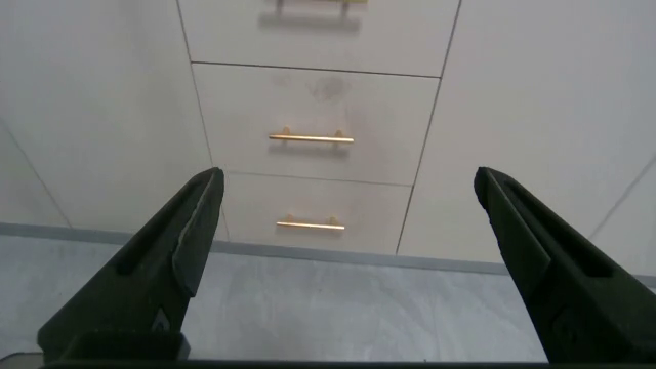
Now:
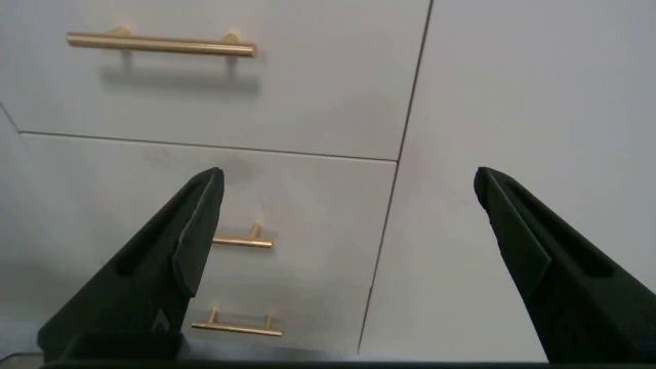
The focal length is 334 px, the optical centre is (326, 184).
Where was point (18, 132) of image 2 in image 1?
[190, 62]
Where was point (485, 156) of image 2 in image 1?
[491, 71]
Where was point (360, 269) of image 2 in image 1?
[405, 167]
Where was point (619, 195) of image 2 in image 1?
[574, 97]
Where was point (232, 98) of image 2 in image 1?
[341, 35]
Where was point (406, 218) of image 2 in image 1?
[440, 121]
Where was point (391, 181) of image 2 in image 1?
[432, 92]
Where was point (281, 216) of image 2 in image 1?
[357, 123]
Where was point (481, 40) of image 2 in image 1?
out of view
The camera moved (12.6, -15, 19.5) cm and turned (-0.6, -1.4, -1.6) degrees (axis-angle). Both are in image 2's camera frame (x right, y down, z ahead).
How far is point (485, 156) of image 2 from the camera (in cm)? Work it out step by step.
Match in image 1: (491, 71)
Lens distortion: small
Without the rotation = (491, 71) rotated by (0.6, 1.4, 1.6) degrees = (505, 70)
Shift in y = 70 − 156 = -86 px
Pixels from centre = 70 − 184 = -114 px
Depth = (focal length × move down − pixels from centre × move ahead) / shift = (334 × (-15) − (-114) × 19.5) / (-86) = (-5010 − (-2223)) / (-86) = -2787 / (-86) = 32.4 cm
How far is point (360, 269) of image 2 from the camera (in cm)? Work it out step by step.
Match in image 1: (405, 167)
Lens distortion: small
Without the rotation = (405, 167) rotated by (0.6, 1.4, 1.6) degrees = (414, 166)
Shift in y = 166 − 269 = -103 px
Pixels from centre = 166 − 184 = -18 px
Depth = (focal length × move down − pixels from centre × move ahead) / shift = (334 × (-15) − (-18) × 19.5) / (-103) = (-5010 − (-351)) / (-103) = -4659 / (-103) = 45.2 cm
